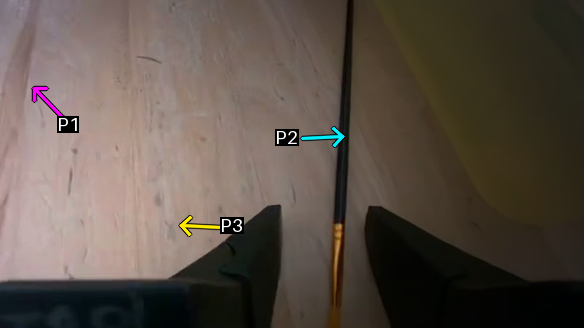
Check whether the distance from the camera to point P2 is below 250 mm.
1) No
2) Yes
2) Yes
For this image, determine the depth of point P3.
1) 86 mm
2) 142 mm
1) 86 mm
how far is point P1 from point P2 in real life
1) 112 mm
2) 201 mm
1) 112 mm
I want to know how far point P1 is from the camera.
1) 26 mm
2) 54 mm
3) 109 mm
3) 109 mm
